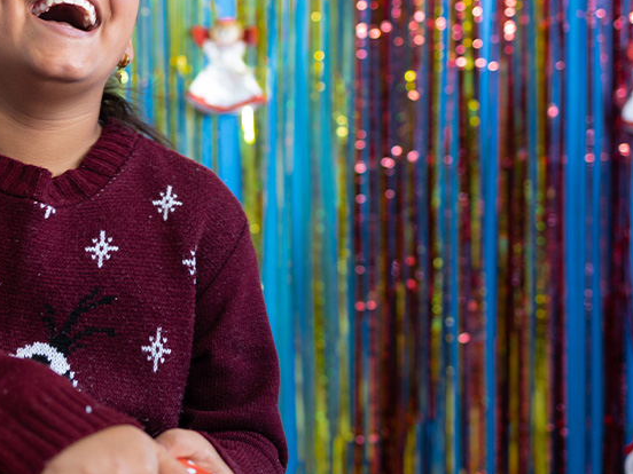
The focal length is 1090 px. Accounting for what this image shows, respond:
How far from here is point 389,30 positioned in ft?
8.47

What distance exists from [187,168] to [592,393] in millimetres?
1580

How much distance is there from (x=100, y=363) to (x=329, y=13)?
165cm

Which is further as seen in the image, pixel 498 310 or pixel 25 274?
pixel 498 310

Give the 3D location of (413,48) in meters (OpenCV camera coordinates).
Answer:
(0.22, -0.44, 2.58)

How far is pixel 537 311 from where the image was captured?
259 cm

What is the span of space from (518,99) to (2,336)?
5.65 feet

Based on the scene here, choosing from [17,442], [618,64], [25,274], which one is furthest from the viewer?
[618,64]

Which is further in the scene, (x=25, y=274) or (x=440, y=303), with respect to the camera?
(x=440, y=303)

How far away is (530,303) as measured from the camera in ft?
8.49

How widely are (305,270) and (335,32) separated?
0.57 meters

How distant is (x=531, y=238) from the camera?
258 cm

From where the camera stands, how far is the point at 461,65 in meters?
2.58

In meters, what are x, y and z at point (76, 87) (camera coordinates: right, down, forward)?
(-0.26, -0.16, 1.16)

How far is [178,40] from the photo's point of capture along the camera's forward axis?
2593 millimetres

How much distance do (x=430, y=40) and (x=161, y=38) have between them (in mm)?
637

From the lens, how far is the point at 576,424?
260cm

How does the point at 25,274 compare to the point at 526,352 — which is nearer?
the point at 25,274

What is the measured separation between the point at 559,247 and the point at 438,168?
1.07 feet

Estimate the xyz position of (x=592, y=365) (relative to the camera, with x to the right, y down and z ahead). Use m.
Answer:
(0.63, 0.29, 2.57)

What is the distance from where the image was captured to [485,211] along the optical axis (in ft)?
8.49

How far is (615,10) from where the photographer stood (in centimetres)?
253

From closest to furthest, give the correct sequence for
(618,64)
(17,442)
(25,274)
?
(17,442) < (25,274) < (618,64)
